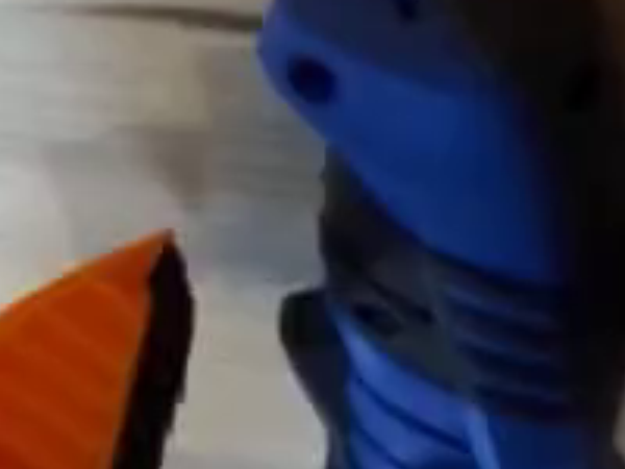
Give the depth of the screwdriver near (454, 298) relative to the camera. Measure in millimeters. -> About 182mm.
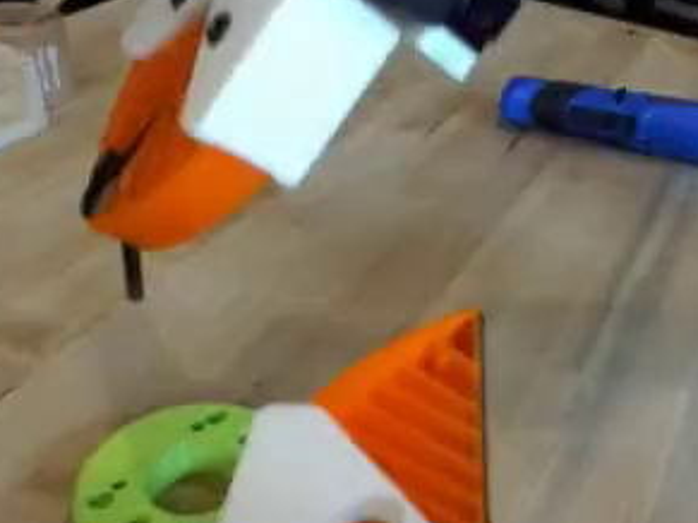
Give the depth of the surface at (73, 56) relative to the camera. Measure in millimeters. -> About 777mm.
